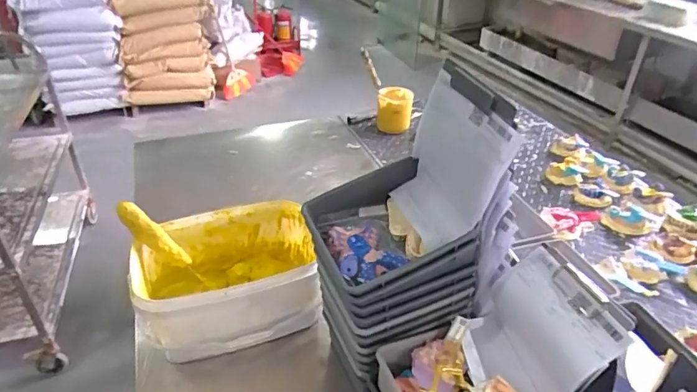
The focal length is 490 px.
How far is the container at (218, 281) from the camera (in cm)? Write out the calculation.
Edge pixels: (128, 284), (320, 284)
True span: about 31.9 cm
Span in the image = 320 - 128 = 192 px
Distance = focal length * true span / span in the image = 490 * 31.9 / 192 = 81.4 cm
